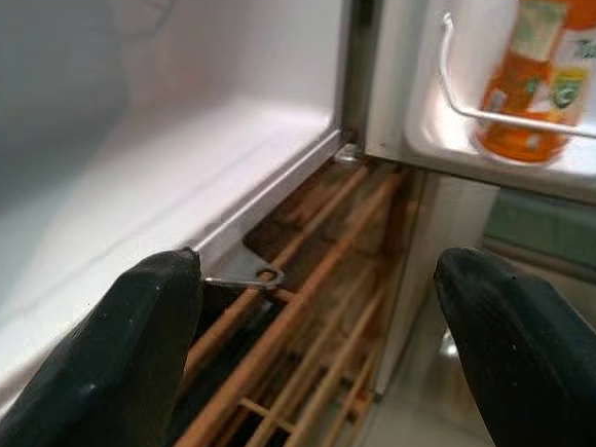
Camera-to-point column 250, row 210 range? 0.280 m
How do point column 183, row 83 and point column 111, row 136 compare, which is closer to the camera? Point column 111, row 136
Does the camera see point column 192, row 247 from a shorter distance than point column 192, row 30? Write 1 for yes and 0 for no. 1
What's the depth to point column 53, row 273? 0.223 m
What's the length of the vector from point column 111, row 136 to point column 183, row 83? 0.105 m
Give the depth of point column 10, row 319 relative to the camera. 0.195 m
